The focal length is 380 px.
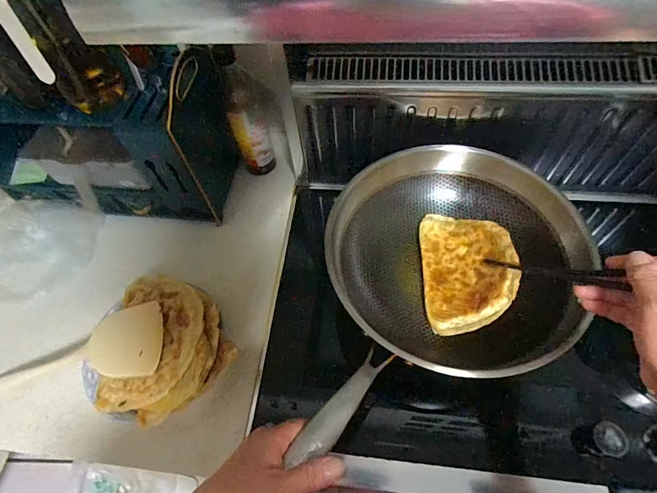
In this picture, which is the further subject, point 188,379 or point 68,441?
point 68,441

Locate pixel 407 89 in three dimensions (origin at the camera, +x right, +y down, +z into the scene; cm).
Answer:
(11.6, -23.2, 55.6)

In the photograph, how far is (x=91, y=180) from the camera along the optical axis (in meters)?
0.617

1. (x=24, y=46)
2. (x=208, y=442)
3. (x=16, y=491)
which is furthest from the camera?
(x=16, y=491)

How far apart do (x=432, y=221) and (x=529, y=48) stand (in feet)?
0.892

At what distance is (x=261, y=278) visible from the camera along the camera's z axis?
642mm

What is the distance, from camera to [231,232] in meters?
0.689

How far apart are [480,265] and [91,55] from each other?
2.037 feet

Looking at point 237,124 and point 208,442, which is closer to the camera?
point 208,442

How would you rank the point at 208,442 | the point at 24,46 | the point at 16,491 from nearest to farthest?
1. the point at 24,46
2. the point at 208,442
3. the point at 16,491

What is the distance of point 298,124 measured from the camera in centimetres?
60.5

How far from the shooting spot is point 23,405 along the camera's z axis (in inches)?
21.82

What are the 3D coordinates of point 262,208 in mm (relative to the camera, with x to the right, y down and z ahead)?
(-123, -70, 707)

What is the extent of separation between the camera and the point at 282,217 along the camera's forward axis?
2.267ft

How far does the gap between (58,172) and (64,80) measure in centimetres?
17.6

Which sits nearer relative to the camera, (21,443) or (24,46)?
(24,46)

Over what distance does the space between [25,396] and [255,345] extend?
13.41 inches

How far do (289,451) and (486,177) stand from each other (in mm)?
448

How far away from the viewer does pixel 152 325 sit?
498 millimetres

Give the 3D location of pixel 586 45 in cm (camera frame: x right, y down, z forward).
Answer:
(35.2, -27.3, 51.4)

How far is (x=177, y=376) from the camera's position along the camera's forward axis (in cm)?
48.3

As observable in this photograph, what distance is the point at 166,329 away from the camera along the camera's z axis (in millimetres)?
518

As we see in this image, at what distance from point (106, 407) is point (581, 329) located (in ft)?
1.848
